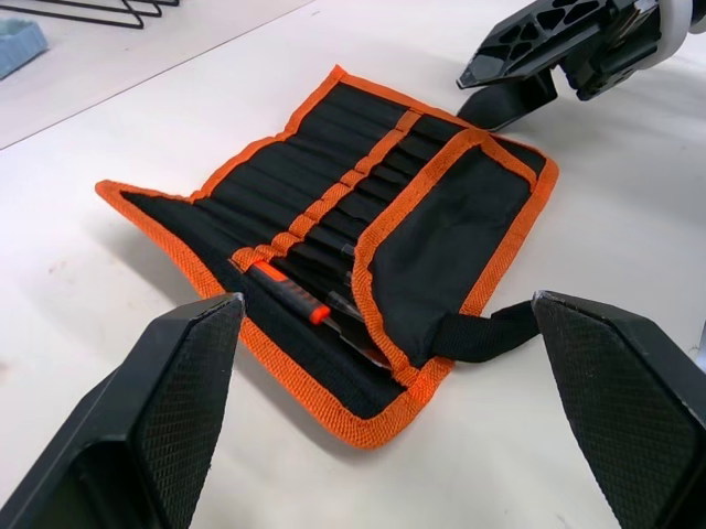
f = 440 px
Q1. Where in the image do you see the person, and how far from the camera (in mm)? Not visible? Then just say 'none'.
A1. none

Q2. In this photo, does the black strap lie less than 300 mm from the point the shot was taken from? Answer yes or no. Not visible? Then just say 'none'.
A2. yes

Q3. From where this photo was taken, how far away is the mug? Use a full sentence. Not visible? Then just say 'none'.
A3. none

